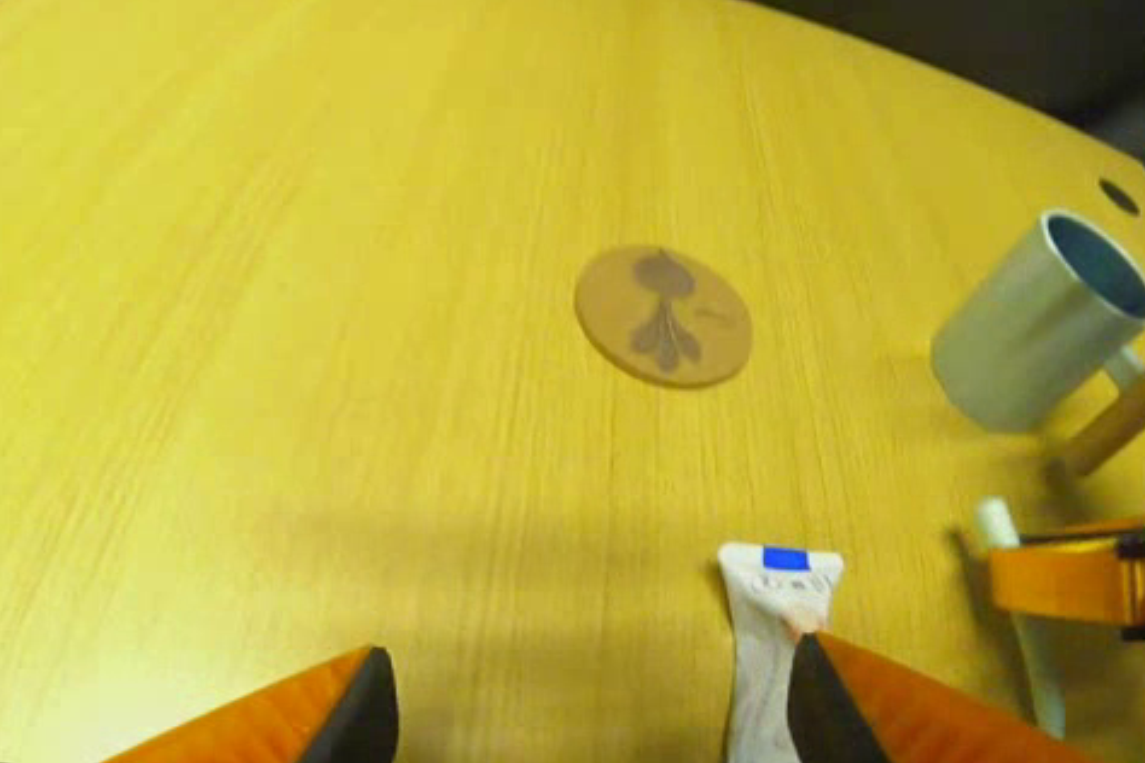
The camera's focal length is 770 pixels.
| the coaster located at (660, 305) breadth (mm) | 85 |
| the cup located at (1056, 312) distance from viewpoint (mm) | 297 |
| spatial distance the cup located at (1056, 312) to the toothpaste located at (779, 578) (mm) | 184 |
